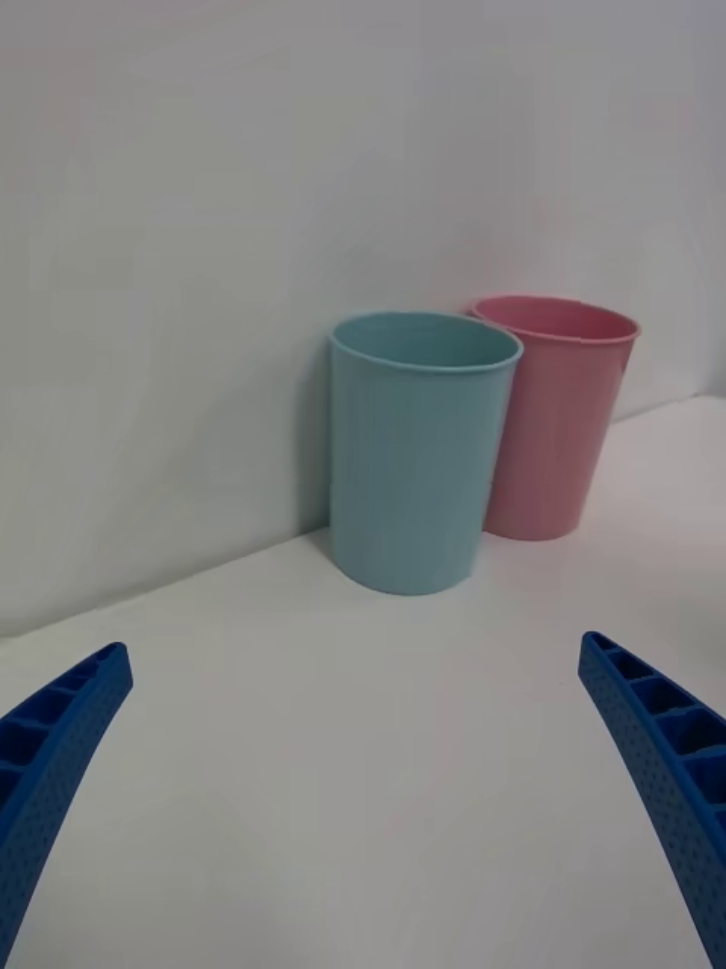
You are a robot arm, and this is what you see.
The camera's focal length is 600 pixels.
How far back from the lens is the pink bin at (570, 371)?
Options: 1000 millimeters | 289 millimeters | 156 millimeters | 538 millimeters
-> 538 millimeters
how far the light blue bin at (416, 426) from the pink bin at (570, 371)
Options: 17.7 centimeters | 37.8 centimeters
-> 17.7 centimeters
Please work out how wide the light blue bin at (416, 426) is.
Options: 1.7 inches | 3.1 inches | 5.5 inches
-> 5.5 inches
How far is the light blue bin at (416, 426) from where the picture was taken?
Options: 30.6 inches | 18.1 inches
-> 18.1 inches
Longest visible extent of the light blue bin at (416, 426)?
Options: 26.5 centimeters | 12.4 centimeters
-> 26.5 centimeters
